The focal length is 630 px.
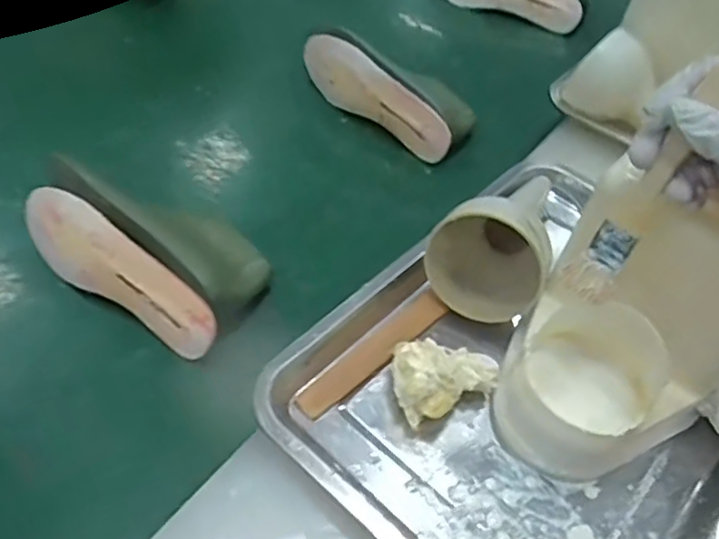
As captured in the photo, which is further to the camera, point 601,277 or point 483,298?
point 483,298

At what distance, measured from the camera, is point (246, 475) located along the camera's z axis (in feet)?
1.351

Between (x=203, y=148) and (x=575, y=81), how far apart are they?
0.413 m

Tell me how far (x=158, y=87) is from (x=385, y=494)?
583 mm

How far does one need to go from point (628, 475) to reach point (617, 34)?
0.457 meters

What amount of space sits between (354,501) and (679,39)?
0.589m

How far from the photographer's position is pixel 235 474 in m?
0.413

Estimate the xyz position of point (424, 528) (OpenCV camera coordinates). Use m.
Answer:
(0.041, 0.163, 0.399)

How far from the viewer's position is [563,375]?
0.431 m

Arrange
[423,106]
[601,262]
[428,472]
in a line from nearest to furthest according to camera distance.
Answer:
[601,262], [428,472], [423,106]

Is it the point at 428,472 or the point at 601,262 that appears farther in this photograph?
the point at 428,472

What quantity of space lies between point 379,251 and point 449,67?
0.388 meters

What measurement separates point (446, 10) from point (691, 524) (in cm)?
79.2

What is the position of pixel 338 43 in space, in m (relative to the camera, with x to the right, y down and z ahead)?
(-0.025, -0.262, 0.733)

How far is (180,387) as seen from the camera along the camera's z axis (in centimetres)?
50.3

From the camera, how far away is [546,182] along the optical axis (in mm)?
605

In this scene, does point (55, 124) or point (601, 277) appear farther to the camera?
point (55, 124)

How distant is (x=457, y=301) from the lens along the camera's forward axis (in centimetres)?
50.4

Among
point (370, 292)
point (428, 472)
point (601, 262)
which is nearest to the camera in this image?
point (601, 262)

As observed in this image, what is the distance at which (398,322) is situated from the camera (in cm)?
49.4

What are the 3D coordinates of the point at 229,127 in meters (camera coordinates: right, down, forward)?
(-0.151, -0.164, 0.734)

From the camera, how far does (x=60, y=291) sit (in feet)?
1.781

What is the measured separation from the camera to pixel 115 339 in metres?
0.516
